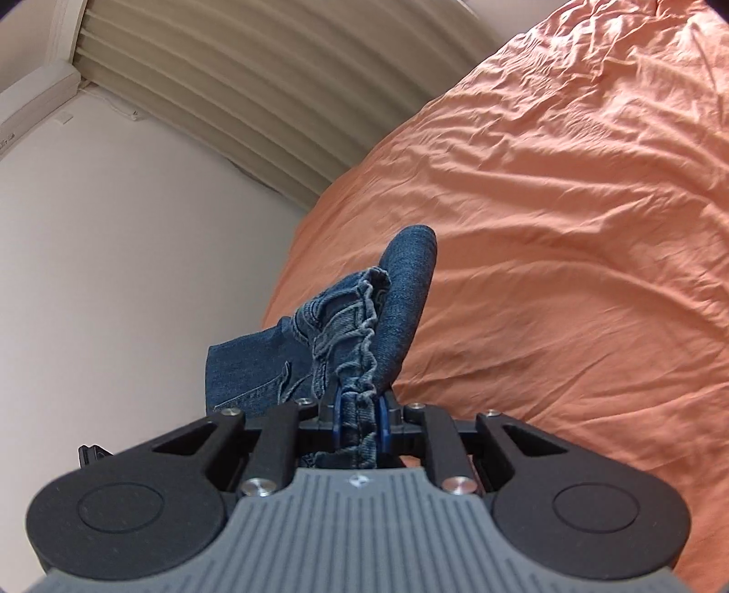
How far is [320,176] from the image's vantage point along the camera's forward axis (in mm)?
1742

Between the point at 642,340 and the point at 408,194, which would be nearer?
the point at 642,340

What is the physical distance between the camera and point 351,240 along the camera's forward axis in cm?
77.4

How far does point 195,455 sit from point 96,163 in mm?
1972

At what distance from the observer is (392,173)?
79.1 centimetres

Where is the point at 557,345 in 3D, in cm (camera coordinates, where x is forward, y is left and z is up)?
(27.3, -17.4, -3.5)

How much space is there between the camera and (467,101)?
658 millimetres

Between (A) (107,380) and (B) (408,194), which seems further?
(A) (107,380)

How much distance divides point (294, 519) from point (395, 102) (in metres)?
1.608

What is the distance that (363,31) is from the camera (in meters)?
1.059

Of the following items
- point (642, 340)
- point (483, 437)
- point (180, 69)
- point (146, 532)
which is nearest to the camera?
point (146, 532)

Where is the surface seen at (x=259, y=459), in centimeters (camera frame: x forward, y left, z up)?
(6.5, 2.3, -3.3)

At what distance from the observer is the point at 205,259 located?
1.455 metres

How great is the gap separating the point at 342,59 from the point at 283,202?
0.934 meters

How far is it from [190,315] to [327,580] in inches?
58.27

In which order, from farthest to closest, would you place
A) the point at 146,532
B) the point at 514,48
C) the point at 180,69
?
the point at 180,69
the point at 514,48
the point at 146,532

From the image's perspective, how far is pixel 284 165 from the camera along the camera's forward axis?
171.9 cm

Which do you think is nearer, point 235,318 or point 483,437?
point 483,437

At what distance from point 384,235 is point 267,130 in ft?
4.333

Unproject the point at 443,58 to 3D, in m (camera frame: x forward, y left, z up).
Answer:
(1.096, -0.317, 1.032)

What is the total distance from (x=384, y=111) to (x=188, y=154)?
1134 mm

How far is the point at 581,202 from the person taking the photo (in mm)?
316

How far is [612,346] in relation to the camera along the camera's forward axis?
8.87 inches
